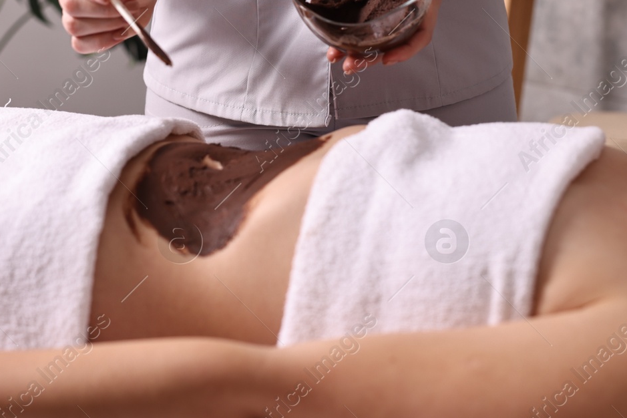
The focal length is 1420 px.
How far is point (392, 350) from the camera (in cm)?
111.1
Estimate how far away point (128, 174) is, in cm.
124.8
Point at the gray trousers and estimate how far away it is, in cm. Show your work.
Position in the image: (285, 133)
Edges: (147, 115), (513, 108)
Span in pixels = sqrt((513 - 147)**2 + (115 - 108)**2) = 366 px
Real span ~ 37.6 cm
Depth = focal length * real span / span in pixels = 1420 * 37.6 / 366 = 145.9 cm
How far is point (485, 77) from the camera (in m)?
1.463
